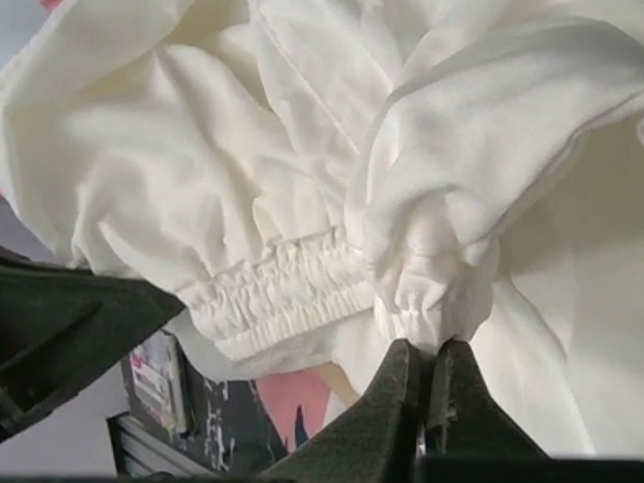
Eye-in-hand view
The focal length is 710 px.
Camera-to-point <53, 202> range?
~325 millimeters

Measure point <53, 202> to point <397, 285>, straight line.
~216 millimeters

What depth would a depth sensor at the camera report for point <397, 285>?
~150 millimeters

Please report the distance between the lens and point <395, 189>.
~153 millimeters

